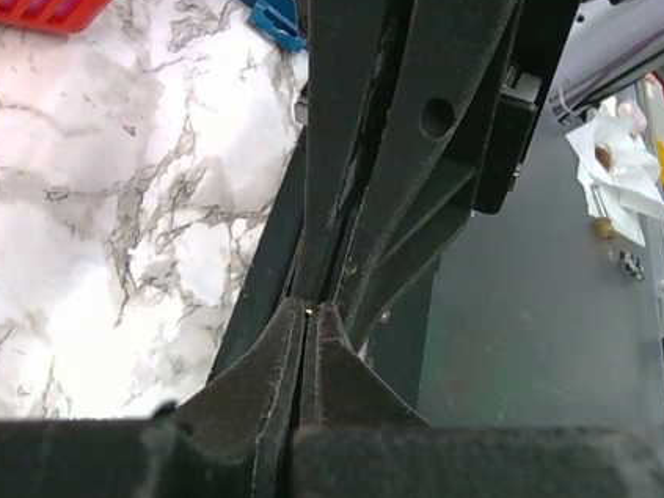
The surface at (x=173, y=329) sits 0.357 m from the camera.
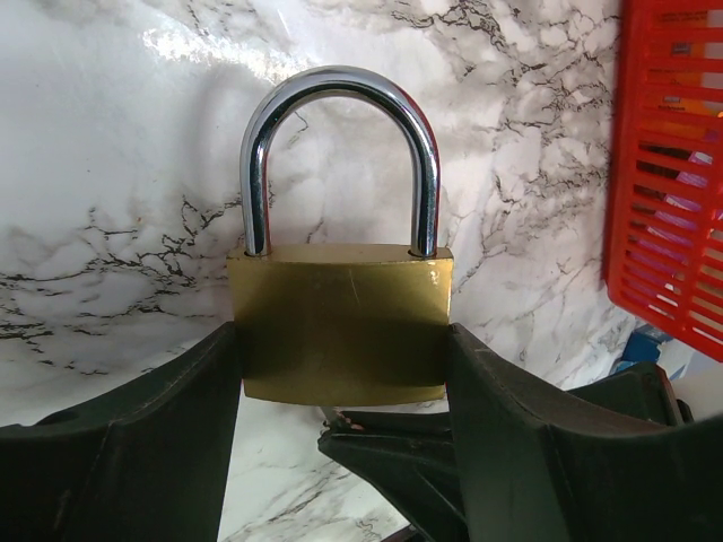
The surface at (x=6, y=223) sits 0.107 m from the camera.
